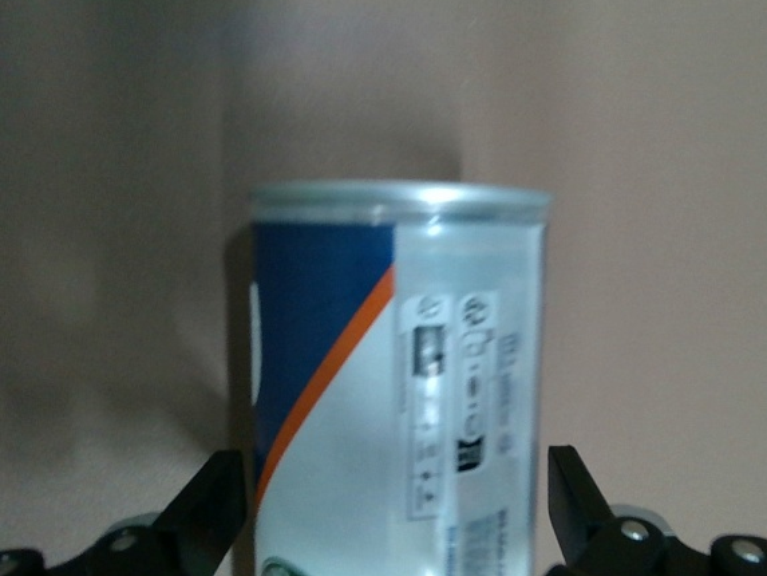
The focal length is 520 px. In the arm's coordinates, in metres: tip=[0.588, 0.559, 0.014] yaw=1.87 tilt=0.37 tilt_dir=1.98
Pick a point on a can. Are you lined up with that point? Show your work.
Can: at (396, 290)
Going straight down, the gripper lands at: (397, 460)
Gap right in the image ≈ -0.015 m
Gap up in the image ≈ 0.060 m
Image right, in the arm's axes = (cos(yaw), sin(yaw)) = (cos(1.87), sin(1.87)) = (-0.295, 0.956)
Image up, in the arm's axes = (-sin(yaw), cos(yaw)) = (-0.956, -0.295)
Move = gap right × image right + gap up × image up = -0.015 × (-0.295, 0.956) + 0.060 × (-0.956, -0.295) = (-0.053, -0.032) m
Goal = tip + move = (0.588, 0.559) + (-0.053, -0.032) = (0.535, 0.527) m
Distance to move = √((-0.053)² + (-0.032)²) = 0.062 m
Lined up (within 0.02 m)? 0.062 ≥ 0.02, so no
